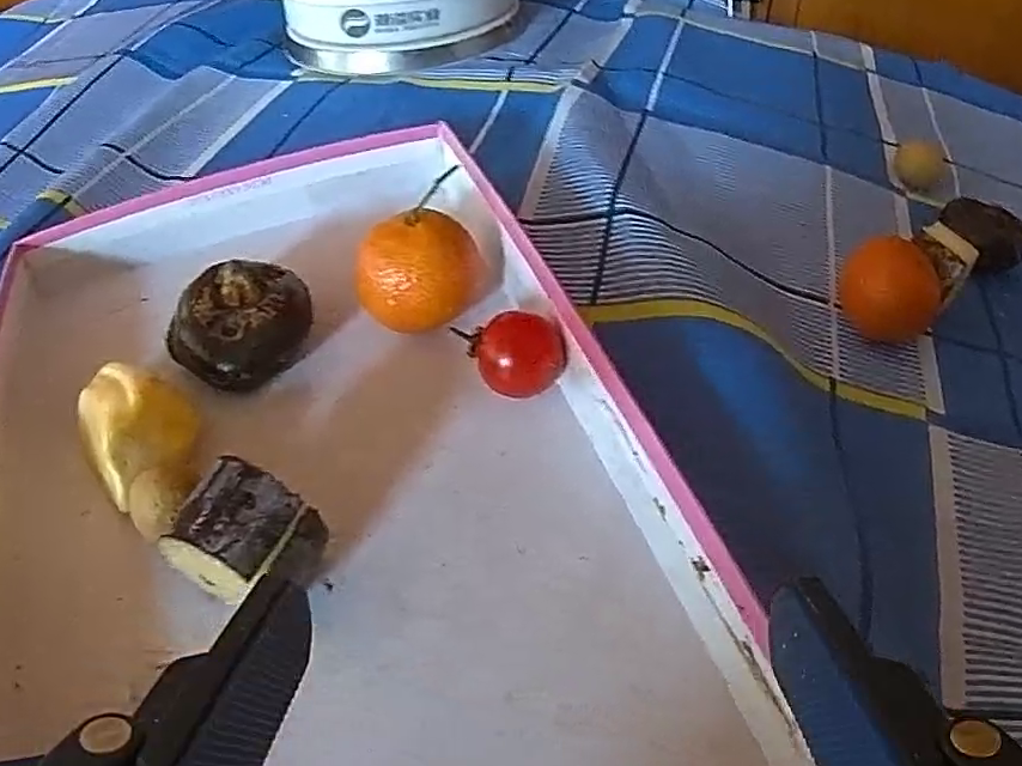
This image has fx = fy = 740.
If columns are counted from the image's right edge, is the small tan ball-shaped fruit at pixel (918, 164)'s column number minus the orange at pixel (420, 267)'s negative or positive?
negative
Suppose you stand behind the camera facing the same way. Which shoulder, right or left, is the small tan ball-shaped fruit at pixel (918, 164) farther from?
left
